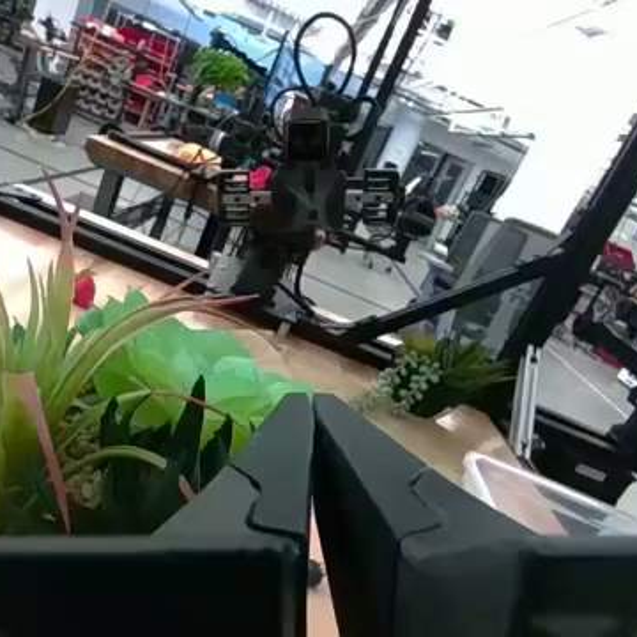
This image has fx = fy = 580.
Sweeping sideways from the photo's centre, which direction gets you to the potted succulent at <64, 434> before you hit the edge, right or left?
Left
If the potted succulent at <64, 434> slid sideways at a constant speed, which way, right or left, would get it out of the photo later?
Right
